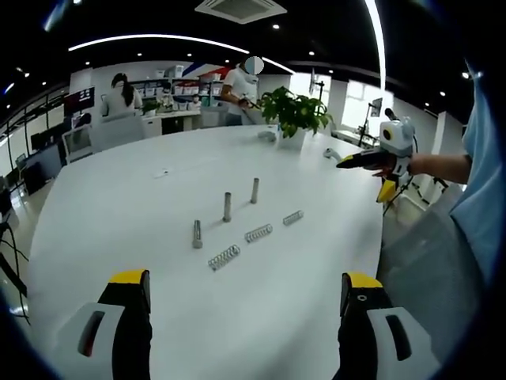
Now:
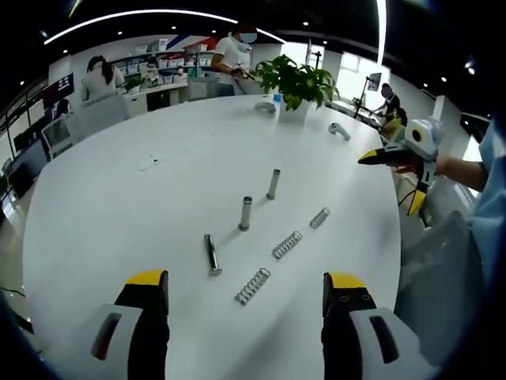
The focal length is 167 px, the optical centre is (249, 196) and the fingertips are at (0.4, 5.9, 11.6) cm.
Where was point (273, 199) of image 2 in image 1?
[255, 203]
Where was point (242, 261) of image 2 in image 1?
[220, 241]
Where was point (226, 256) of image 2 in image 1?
[209, 237]
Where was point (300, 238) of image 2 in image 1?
[270, 230]
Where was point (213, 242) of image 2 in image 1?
[201, 226]
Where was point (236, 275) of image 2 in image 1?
[213, 249]
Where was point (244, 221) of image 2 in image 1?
[226, 213]
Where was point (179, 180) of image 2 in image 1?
[182, 187]
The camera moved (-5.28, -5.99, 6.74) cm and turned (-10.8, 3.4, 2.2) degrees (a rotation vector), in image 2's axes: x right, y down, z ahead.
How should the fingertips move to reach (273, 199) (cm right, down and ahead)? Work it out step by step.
Same point in image 1: (255, 203)
Lens distortion: small
Without the rotation = (255, 203) rotated by (10.8, -3.4, -2.2) degrees = (245, 171)
Shift in x = 245 - 273 = -28 px
Pixels from centre = 245 - 249 = -4 px
Depth = (focal length × move right - pixels from centre × move ahead) / shift = (167 × (-5.28) - (-4) × 6.74) / (-28) = (-881.76 - (-26.96)) / (-28) = -854.8 / (-28) = 30.5 cm
Right of the camera = (x - centre x) × depth / focal length = (273 - 249) × 30.5 / 167 = 4.4 cm
Down from the camera = (y - centre y) × depth / focal length = (199 - 196) × 30.5 / 167 = 0.5 cm
From the fingertips = (right, down, depth) - fingertips = (4.4, 0.5, 30.5) - (0.4, 5.9, 11.6) = (4.0, -5.4, 18.9) cm
Between the fingers? no
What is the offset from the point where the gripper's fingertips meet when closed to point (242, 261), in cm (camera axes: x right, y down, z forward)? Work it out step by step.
Same point in image 1: (220, 241)
Lens distortion: small
Without the rotation = (220, 241) rotated by (10.8, -3.4, -2.2) degrees = (212, 210)
Shift in y = 210 - 261 = -51 px
Pixels from centre = 210 - 196 = 14 px
Depth = (focal length × move down - pixels from centre × move ahead) / shift = (167 × (-5.99) - 14 × 6.74) / (-51) = (-1000.33 - 94.36) / (-51) = -1094.69 / (-51) = 21.5 cm
Right of the camera ≈ -0.9 cm
Down from the camera ≈ 8.8 cm
From the fingertips = (right, down, depth) - fingertips = (-0.9, 8.8, 21.5) - (0.4, 5.9, 11.6) = (-1.3, 2.9, 9.9) cm
Between the fingers? no
